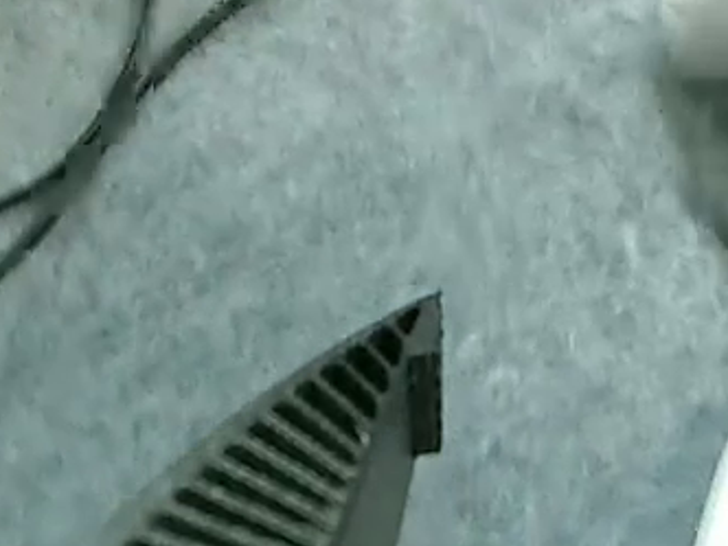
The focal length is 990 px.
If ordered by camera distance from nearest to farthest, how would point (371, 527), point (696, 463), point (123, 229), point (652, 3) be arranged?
point (371, 527) < point (696, 463) < point (652, 3) < point (123, 229)

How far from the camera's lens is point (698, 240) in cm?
24.4

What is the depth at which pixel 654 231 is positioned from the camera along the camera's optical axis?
24.7 centimetres

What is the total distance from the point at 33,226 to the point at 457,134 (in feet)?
0.390

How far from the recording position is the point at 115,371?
276mm

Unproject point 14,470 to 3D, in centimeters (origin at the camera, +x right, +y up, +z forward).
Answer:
(-9.0, -5.0, 27.8)

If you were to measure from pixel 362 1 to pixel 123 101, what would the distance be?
0.242 feet

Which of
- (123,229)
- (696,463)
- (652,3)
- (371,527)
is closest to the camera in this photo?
(371,527)

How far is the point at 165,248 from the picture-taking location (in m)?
0.280

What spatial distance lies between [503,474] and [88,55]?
169mm

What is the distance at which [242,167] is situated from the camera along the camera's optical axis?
0.914 ft

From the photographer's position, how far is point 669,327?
0.795 ft

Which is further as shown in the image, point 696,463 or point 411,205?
point 411,205

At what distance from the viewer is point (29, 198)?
29.3 centimetres

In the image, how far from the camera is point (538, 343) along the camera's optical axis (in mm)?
250

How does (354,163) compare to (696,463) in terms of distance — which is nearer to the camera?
(696,463)

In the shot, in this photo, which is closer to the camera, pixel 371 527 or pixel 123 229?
pixel 371 527

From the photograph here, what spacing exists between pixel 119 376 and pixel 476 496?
100mm

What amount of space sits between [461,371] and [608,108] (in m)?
0.079

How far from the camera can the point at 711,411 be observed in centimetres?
23.6

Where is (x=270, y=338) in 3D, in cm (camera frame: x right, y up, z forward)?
(-2.4, -1.7, 26.7)

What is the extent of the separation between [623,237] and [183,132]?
12.6 centimetres

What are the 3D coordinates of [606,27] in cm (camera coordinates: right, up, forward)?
(6.6, 6.7, 26.0)
